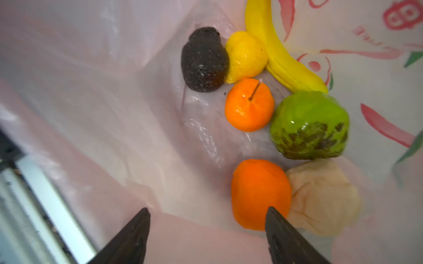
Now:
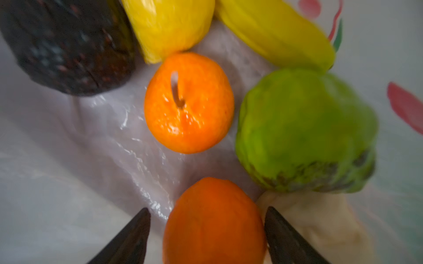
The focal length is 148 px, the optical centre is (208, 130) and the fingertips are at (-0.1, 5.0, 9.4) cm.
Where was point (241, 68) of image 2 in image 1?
[274, 93]
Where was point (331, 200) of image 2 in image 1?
[331, 165]
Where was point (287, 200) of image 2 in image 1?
[304, 167]
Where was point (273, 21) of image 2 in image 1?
[294, 70]
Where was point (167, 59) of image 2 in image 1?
[243, 79]
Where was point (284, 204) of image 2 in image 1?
[302, 168]
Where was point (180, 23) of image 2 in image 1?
[253, 65]
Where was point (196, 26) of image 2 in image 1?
[258, 68]
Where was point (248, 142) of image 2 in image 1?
[283, 118]
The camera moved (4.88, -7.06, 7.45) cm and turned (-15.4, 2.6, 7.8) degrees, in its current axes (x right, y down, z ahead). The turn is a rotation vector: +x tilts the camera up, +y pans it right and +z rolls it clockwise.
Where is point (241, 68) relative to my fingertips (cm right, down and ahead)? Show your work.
Match in image 1: (274, 93)
Lens distortion: small
Without the rotation = (274, 93) rotated by (15.4, -2.6, -7.8) degrees = (264, 38)
Disparity in y = 38 - 68 = -30 px
Pixels from centre = 38 - 130 = -92 px
Depth = (focal length * move down - pixels from centre * move ahead) / disparity = (148 * (-7.06) - (-92) * 7.45) / (-30) = (-1044.88 - (-685.4)) / (-30) = -359.48 / (-30) = 12.0 cm
Right of the camera ~ 2.7 cm
Down from the camera ~ -4.7 cm
From the fingertips = (right, down, depth) - fingertips = (2.7, -4.7, 12.0) - (-0.1, 5.0, 9.4) = (2.8, -9.7, 2.6) cm
Would closing now pinch that exact spot? no
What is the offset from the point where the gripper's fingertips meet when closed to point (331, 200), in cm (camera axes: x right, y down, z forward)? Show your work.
Match in image 1: (331, 165)
Lens distortion: small
Without the rotation = (331, 165) rotated by (15.4, -2.6, -7.8) degrees = (320, 109)
Disparity in y = 109 - 200 = -91 px
Pixels from centre = 109 - 130 = -21 px
Depth = (focal length * move down - pixels from centre * move ahead) / disparity = (148 * (-7.06) - (-21) * 7.45) / (-91) = (-1044.88 - (-156.45)) / (-91) = -888.43 / (-91) = 9.8 cm
Right of the camera ~ 8.2 cm
Down from the camera ~ 4.3 cm
From the fingertips = (right, down, depth) - fingertips = (8.2, 4.3, 9.8) - (-0.1, 5.0, 9.4) = (8.3, -0.7, 0.4) cm
Would closing now pinch that exact spot? no
